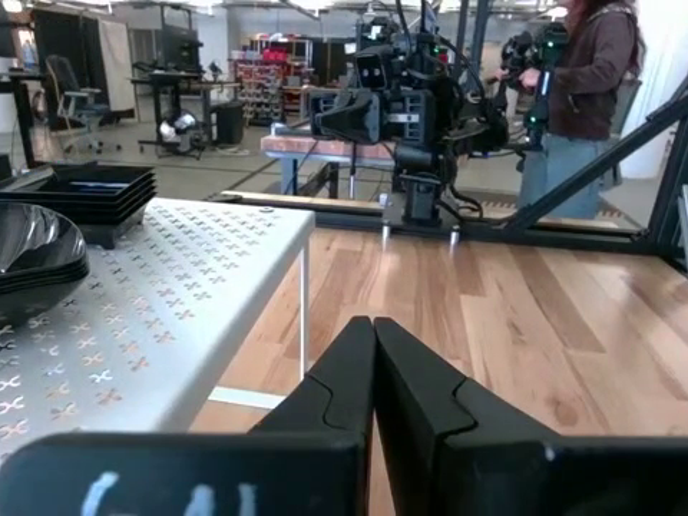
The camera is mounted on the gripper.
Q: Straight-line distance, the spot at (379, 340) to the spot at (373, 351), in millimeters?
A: 7 millimeters
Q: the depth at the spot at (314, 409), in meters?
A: 0.063 meters
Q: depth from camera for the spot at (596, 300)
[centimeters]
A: 50.6 centimeters
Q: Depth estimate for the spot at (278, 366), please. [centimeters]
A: 36.9 centimeters
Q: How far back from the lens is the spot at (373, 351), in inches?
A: 3.3 inches
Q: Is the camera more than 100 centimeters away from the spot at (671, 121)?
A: nope
